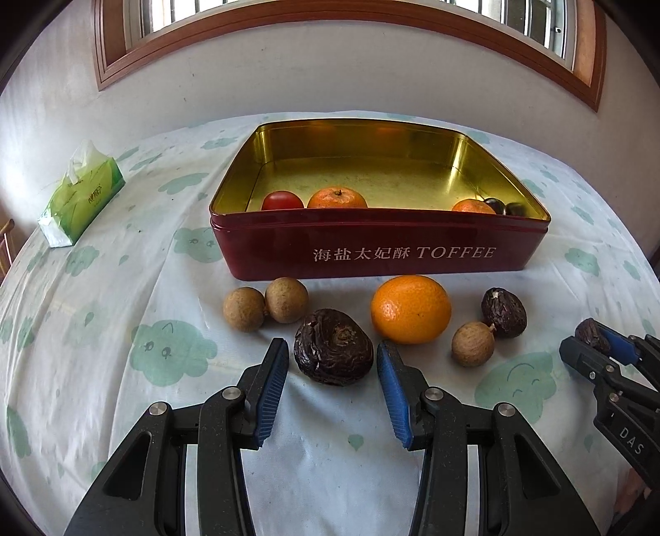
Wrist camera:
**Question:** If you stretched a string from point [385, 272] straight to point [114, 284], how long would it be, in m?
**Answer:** 0.216

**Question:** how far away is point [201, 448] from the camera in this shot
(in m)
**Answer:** 0.049

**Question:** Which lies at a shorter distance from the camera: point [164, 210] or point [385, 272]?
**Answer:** point [385, 272]

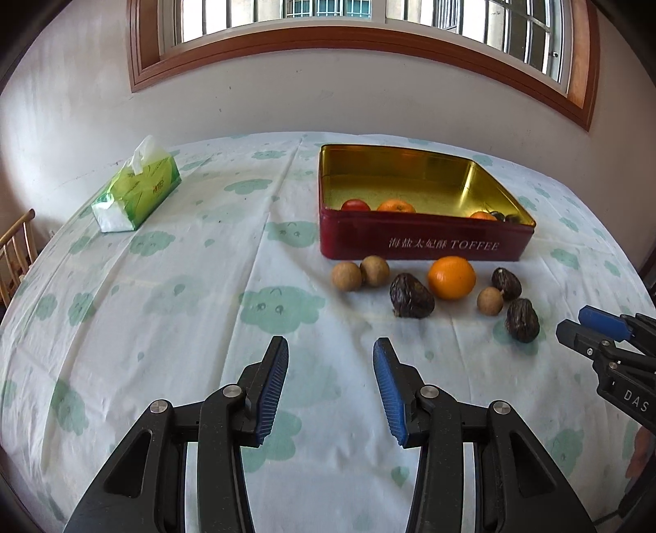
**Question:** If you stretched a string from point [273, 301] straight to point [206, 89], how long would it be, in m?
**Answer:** 0.705

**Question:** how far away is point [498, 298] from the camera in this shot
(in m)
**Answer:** 0.173

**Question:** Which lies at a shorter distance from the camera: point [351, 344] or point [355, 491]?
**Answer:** point [355, 491]

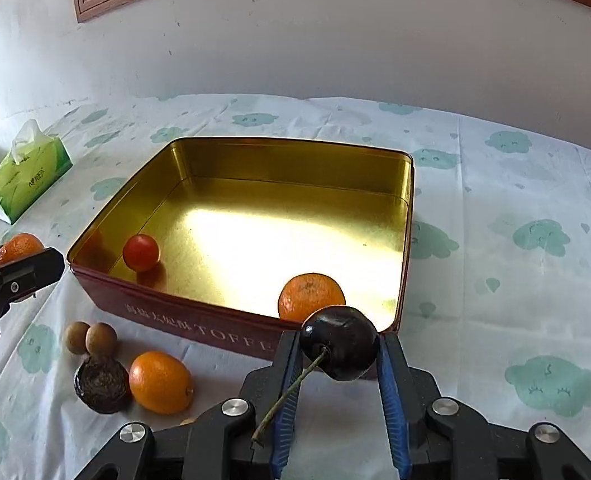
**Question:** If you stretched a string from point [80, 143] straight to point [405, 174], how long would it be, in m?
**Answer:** 0.543

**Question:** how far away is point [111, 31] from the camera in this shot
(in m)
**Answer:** 0.671

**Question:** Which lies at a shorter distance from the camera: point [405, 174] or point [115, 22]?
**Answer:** point [405, 174]

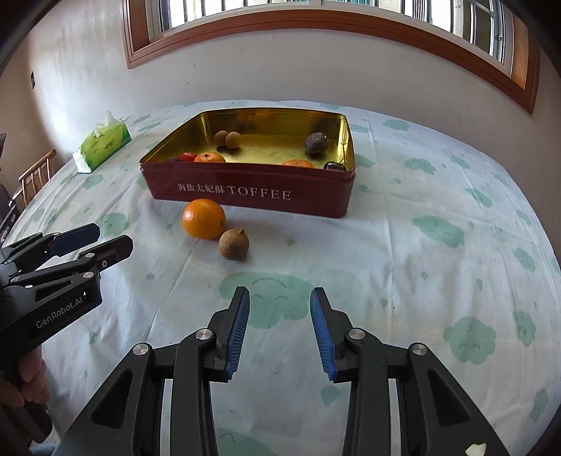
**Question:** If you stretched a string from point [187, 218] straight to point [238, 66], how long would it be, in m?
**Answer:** 0.630

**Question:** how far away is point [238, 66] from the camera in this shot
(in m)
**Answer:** 0.516

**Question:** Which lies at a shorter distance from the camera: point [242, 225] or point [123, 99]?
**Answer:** point [242, 225]

